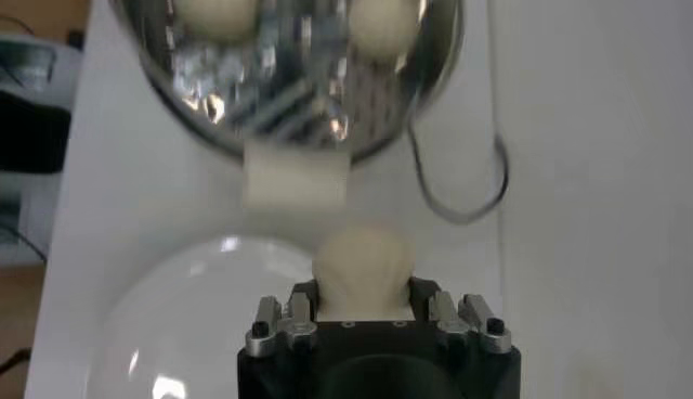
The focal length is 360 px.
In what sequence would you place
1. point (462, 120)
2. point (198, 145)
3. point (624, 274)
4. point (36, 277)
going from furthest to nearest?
point (36, 277) → point (462, 120) → point (198, 145) → point (624, 274)

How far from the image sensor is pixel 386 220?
19.92 inches

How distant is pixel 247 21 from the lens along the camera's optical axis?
0.33 metres

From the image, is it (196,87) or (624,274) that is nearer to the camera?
(196,87)

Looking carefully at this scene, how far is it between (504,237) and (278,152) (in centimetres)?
40.3

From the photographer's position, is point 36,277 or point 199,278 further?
point 36,277

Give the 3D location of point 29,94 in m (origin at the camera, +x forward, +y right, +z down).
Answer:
(0.866, -0.783, -0.273)

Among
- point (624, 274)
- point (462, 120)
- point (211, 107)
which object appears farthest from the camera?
point (462, 120)

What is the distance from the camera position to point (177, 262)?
413mm

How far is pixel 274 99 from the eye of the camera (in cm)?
34.4

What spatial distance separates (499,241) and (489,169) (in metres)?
0.11

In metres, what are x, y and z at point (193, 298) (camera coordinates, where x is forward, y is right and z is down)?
(0.422, -0.186, 0.110)

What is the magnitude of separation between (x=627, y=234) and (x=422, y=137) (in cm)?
28.2

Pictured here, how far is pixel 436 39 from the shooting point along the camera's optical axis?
1.114 ft

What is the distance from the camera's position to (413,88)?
1.172 ft

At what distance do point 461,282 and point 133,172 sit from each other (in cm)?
46.2

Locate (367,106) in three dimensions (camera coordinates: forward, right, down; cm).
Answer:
(36.6, 1.9, -10.2)

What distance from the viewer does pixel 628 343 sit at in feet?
1.18

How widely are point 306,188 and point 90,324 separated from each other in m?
0.32

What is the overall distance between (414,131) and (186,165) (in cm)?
32.3

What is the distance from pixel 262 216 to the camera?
1.531 ft

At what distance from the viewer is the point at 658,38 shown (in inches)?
13.71

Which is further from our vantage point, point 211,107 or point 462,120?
point 462,120
